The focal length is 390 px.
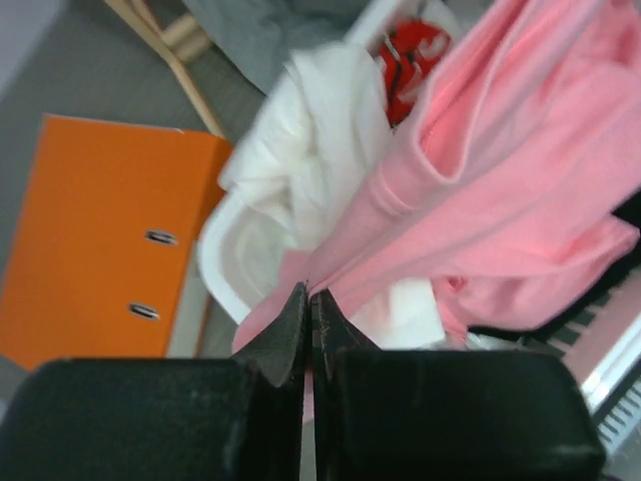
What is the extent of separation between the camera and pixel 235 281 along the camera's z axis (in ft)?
1.09

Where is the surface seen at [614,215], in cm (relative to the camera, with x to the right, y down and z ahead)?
(22.5, -2.1, 29.8)

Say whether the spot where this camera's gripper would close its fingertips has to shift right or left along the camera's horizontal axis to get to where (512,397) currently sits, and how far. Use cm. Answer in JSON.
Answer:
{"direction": "right", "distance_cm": 1.9}

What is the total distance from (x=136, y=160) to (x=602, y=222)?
1.493 feet

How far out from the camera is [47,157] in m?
0.51

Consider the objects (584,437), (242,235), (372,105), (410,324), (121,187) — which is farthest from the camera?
(121,187)

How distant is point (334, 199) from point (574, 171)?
164 mm

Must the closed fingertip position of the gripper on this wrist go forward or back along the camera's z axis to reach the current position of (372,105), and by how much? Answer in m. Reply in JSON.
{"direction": "forward", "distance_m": 0.123}

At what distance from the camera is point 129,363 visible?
0.03m

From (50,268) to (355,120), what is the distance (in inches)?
16.64

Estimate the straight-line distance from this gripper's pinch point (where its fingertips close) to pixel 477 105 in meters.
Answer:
0.10

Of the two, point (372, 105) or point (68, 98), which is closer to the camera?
point (372, 105)

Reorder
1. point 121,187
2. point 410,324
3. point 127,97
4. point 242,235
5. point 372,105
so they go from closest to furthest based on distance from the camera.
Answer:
1. point 372,105
2. point 410,324
3. point 242,235
4. point 121,187
5. point 127,97

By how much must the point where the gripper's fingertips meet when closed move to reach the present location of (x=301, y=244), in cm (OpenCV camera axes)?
(-1.3, -1.7, 18.0)

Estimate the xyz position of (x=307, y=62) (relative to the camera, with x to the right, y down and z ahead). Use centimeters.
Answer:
(-1.0, -13.6, 29.5)

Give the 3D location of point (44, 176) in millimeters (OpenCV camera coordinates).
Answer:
(-360, -85, 505)

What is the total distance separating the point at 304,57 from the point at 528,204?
192 mm

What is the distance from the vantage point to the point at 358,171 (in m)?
0.28

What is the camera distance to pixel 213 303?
473 millimetres

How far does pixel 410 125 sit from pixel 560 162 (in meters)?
0.15

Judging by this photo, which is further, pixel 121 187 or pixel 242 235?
pixel 121 187

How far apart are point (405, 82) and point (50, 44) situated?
1.734 feet

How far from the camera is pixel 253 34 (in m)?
0.46

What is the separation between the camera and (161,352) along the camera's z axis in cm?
40.2

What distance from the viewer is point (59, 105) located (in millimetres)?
529

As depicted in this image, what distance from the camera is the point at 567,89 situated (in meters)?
0.25

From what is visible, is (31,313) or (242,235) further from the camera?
(31,313)
